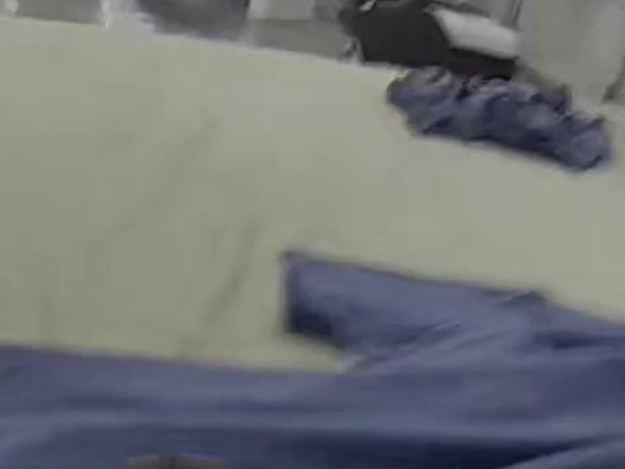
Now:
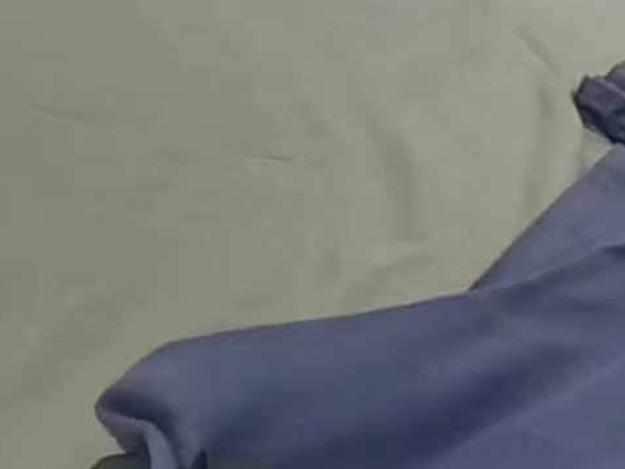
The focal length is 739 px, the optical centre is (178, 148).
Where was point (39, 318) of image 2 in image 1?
out of view
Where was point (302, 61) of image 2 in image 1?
[2, 228]
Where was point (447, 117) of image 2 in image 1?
[118, 266]
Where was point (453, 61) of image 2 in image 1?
[145, 211]
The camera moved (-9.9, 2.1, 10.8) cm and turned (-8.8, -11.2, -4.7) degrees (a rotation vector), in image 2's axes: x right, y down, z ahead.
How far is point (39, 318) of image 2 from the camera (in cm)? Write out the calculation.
In image 1: out of view, so can't triangulate
Depth ≈ 24.0 cm
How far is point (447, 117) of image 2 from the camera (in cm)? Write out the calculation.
In image 1: (118, 266)
Lens distortion: too large to triangulate
Depth ≈ 40.8 cm
